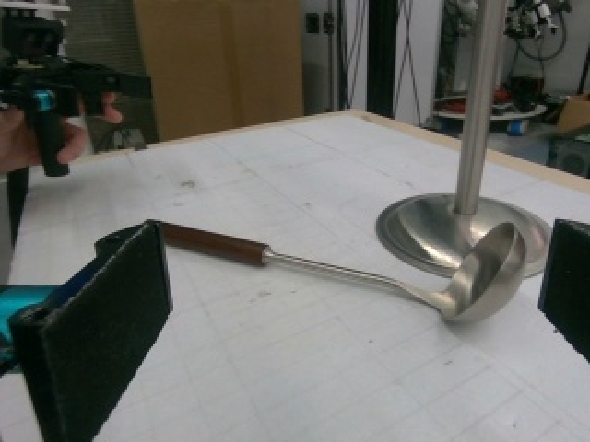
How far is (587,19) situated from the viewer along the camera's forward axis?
2.603 meters

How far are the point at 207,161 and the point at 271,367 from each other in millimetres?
380

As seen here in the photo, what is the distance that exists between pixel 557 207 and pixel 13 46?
1.710 ft

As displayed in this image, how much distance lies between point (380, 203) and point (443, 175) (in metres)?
0.104

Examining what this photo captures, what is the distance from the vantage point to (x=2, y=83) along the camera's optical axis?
362mm

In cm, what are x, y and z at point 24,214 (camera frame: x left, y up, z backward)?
(28.5, 0.7, -43.3)

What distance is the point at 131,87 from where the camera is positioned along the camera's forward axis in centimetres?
40.9

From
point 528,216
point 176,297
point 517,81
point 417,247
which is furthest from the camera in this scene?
point 517,81

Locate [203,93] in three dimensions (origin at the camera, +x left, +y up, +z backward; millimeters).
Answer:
(423, 597, -1883)

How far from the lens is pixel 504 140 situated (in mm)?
2471

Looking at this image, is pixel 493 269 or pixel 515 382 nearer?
pixel 515 382

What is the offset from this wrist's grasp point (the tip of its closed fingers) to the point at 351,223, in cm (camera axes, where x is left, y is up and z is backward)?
(-3.8, 0.4, -25.1)

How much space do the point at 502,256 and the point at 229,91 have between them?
6.075 feet

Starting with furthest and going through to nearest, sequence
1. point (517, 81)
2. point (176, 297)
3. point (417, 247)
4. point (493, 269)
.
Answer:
1. point (517, 81)
2. point (417, 247)
3. point (176, 297)
4. point (493, 269)

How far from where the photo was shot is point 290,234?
0.353m

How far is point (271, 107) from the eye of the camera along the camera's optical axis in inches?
79.58

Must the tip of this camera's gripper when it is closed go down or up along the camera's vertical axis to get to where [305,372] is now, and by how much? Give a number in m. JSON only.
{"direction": "down", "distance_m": 0.076}

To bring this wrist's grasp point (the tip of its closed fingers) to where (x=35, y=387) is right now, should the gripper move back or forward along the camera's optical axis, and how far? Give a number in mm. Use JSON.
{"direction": "back", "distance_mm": 54}

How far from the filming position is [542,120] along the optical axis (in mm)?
2746

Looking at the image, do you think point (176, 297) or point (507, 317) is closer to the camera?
point (507, 317)

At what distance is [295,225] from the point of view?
36.8 centimetres

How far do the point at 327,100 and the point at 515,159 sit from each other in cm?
189.7

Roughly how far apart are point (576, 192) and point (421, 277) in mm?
224

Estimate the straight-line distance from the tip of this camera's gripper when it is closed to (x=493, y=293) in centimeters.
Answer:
14.0

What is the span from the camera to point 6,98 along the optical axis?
13.59 inches

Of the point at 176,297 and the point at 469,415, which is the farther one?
the point at 176,297

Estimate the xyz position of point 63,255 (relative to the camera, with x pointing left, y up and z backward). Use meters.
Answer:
(0.197, -0.029, -0.349)
